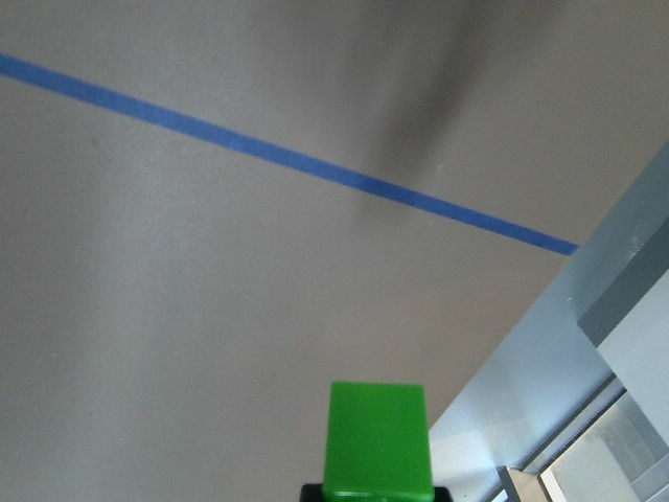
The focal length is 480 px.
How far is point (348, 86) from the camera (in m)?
0.251
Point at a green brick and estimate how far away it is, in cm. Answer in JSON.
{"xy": [377, 457], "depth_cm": 14.0}
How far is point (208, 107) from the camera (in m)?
0.248
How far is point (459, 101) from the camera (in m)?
0.263
